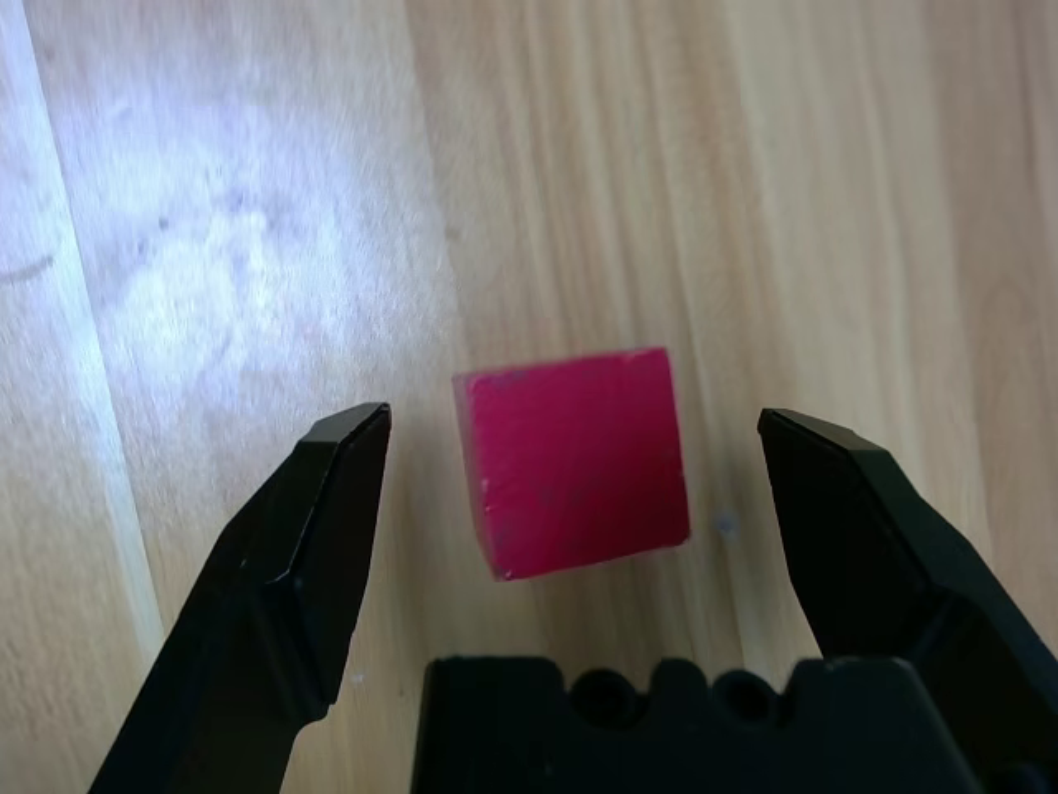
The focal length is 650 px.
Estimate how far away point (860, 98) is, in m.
0.178
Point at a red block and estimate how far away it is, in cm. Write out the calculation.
Pixel: (574, 462)
Edges: (559, 361), (589, 564)
Size in the image = sqrt((589 - 559)**2 + (564 - 361)**2) = 205 px
True size ~ 3.8 cm
Depth = focal length * true size / size in the image = 650 * 3.8 / 205 = 12.0 cm
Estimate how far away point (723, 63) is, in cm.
17.1
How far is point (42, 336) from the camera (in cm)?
14.3
